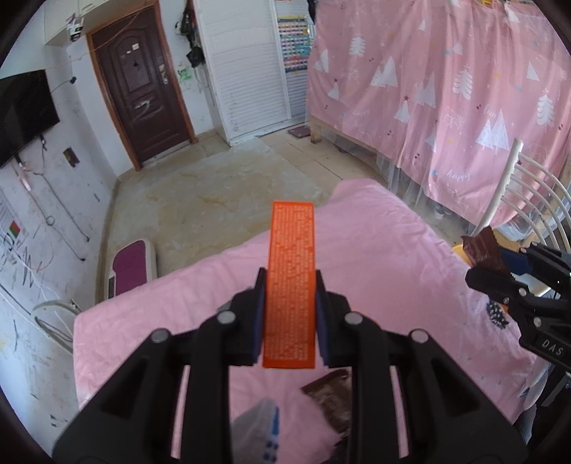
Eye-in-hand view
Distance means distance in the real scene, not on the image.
[INFO] spatial distance the spot at (x=161, y=297) to the spot at (x=367, y=74): 1598 millimeters
[INFO] the spot at (x=419, y=318) compared to the spot at (x=161, y=297), nearer: the spot at (x=419, y=318)
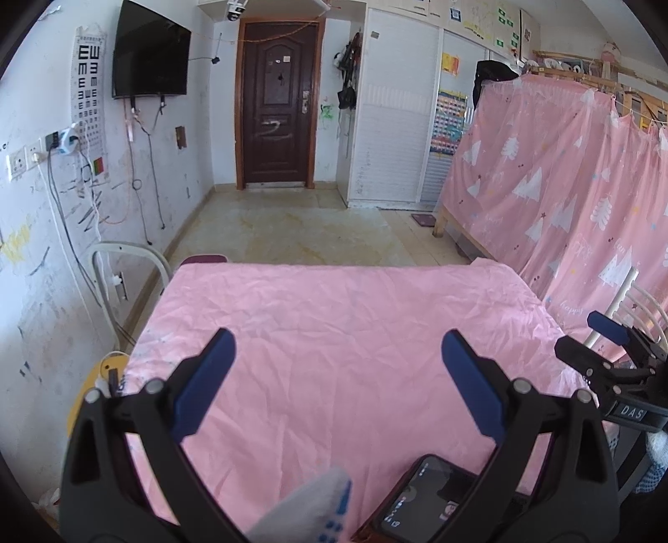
[INFO] spatial distance the spot at (x=503, y=256) to the spot at (x=427, y=120): 1523 millimeters
[INFO] the spot at (x=354, y=183) compared to the spot at (x=275, y=178), nearer: the spot at (x=354, y=183)
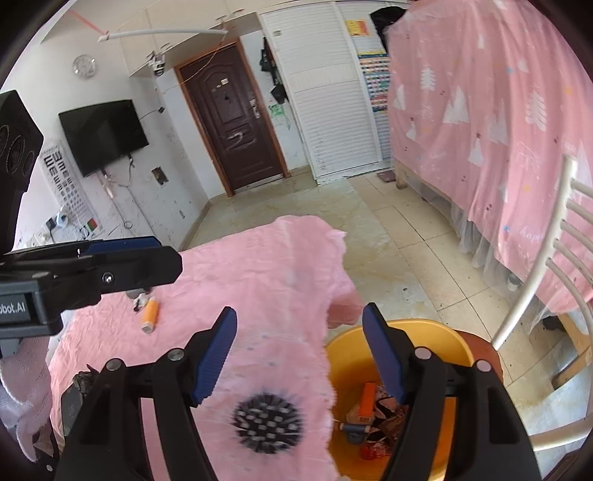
[INFO] spatial distance the spot at (x=133, y=145) to the spot at (x=260, y=299): 2121 millimeters
[INFO] the spot at (x=306, y=101) compared to the spot at (x=224, y=122), nearer: the spot at (x=306, y=101)
